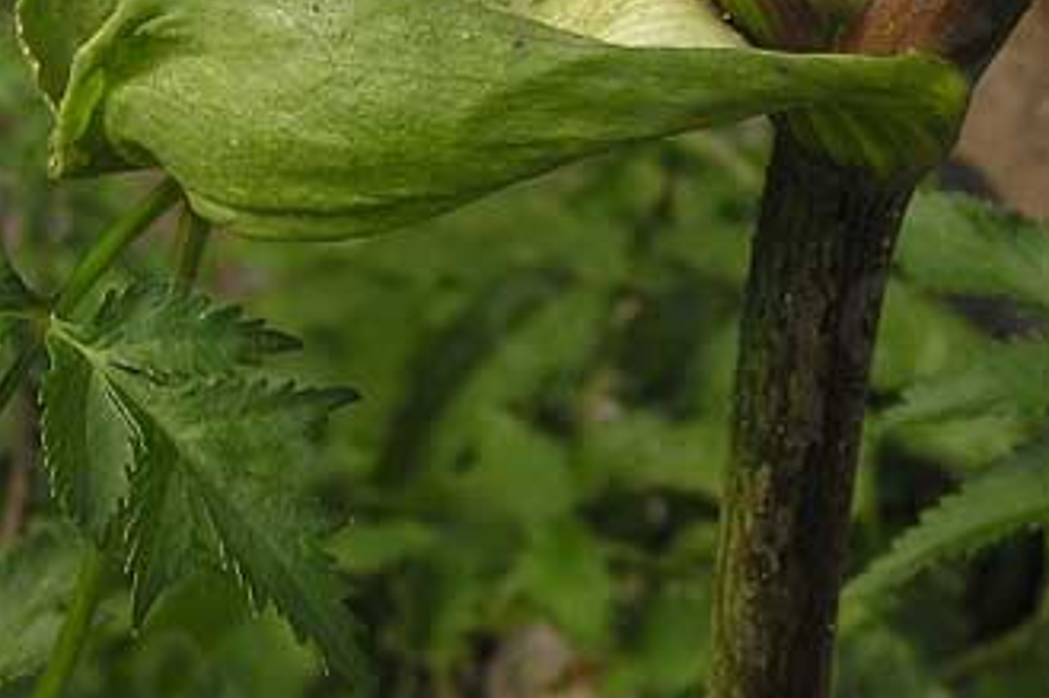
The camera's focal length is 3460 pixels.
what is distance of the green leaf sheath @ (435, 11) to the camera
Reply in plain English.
The estimated depth of the green leaf sheath @ (435, 11) from the camera is 43.1 cm.
